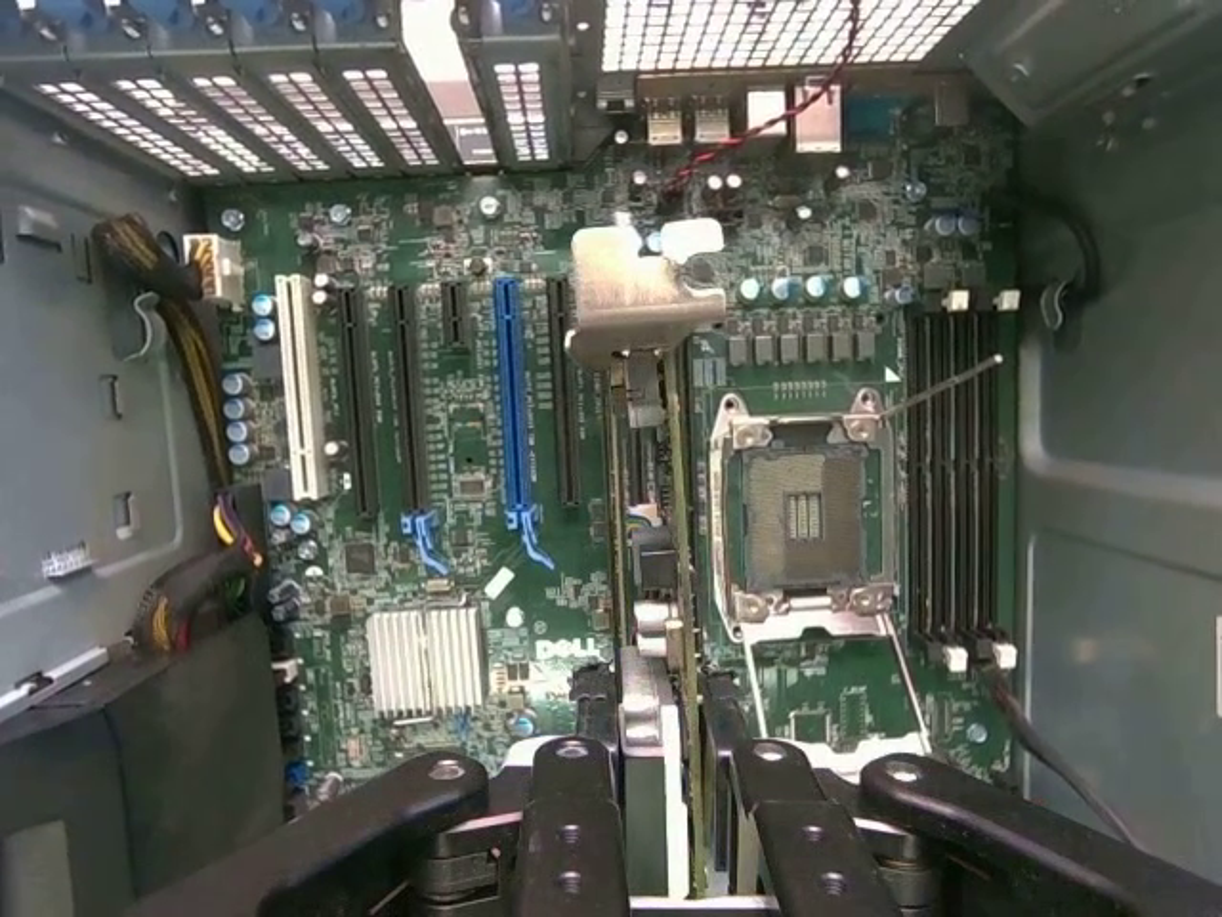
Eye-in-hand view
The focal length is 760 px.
Input: Pulling the CPU socket to centre it in the picture: is the leading edge its right or left side?
Output: Left.
Input: Which side should I shove the CPU socket from, left or right, so it slides out of the frame across the more distant side edge?
Output: Right.
